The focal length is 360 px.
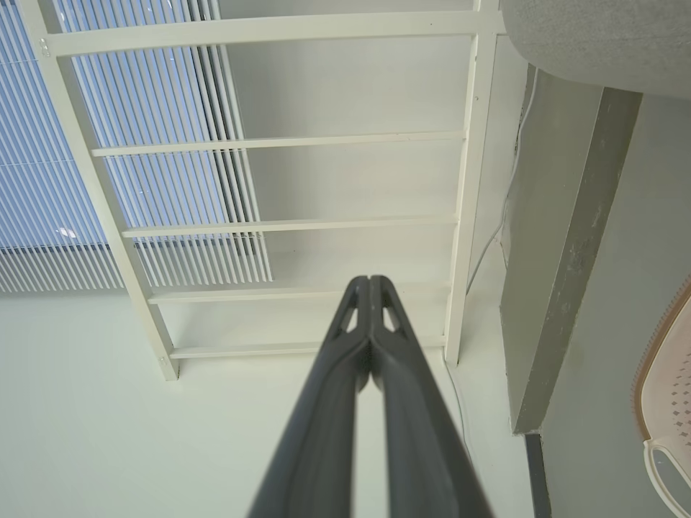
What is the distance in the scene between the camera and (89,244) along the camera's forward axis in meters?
1.165

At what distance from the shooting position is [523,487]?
950 mm

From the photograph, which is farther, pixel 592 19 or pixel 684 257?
pixel 684 257

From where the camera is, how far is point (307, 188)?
1.071 metres

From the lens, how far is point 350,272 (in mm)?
1136

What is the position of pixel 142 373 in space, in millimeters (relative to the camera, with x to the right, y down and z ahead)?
(-640, 363, 1122)

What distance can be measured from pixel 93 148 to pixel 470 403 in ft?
3.837

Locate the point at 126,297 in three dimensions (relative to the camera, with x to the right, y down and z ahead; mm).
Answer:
(-743, 132, 1213)

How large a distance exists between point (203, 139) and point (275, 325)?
0.572m

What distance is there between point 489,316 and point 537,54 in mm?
866

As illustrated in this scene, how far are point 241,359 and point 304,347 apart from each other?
0.723 feet

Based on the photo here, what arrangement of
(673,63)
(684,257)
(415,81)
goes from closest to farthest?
1. (673,63)
2. (684,257)
3. (415,81)

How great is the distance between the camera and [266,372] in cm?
109.4

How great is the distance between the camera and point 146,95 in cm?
79.3

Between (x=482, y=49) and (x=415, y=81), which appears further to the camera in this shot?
(x=415, y=81)

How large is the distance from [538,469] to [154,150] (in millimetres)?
1297

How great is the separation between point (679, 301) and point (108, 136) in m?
1.088

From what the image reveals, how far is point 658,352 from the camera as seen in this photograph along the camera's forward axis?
15.75 inches

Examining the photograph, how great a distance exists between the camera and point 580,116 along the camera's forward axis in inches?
24.60

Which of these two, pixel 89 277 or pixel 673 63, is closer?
pixel 673 63

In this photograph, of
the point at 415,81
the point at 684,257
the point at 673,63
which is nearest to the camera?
the point at 673,63

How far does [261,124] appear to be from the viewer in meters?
0.985

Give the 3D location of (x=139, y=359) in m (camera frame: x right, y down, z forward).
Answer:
(-0.655, 0.322, 1.139)
